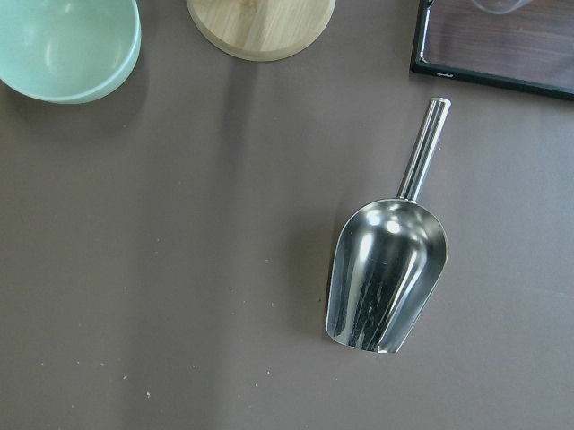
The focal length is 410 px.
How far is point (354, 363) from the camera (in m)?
0.396
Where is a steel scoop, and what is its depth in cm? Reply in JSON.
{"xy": [391, 251], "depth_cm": 38.1}
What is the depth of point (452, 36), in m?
0.415
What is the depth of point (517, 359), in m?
0.401
